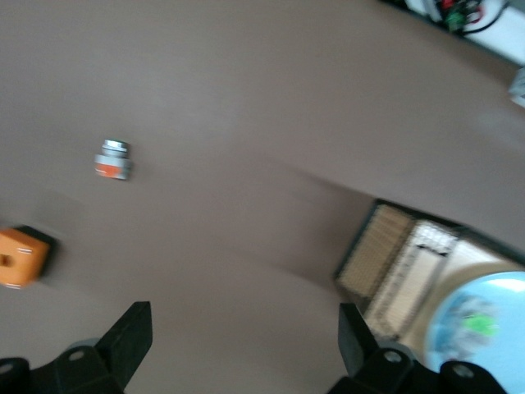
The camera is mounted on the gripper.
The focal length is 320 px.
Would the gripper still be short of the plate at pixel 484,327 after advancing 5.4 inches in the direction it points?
Yep.
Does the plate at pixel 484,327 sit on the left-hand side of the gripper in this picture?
Nope.
